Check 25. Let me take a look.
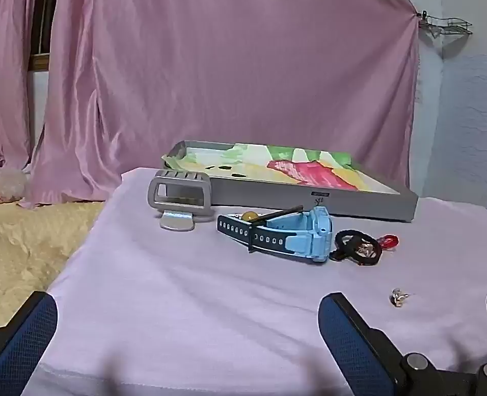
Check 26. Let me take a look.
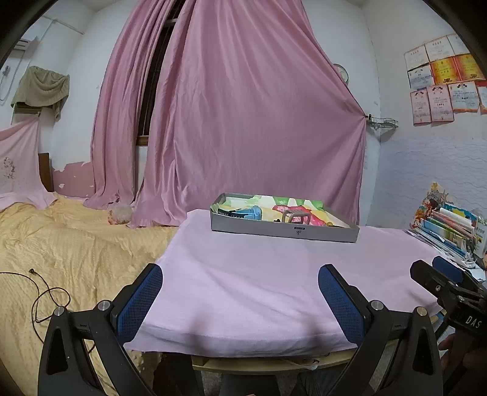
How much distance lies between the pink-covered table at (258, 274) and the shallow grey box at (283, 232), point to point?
14.6cm

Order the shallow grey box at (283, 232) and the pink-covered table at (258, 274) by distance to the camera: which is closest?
The pink-covered table

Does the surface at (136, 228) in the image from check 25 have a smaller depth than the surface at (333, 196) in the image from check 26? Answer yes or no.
Yes

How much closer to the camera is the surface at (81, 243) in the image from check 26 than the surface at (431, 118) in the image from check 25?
73.2cm

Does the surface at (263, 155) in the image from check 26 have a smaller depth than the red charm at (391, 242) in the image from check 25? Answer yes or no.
No

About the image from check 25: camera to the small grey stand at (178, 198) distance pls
31.1cm

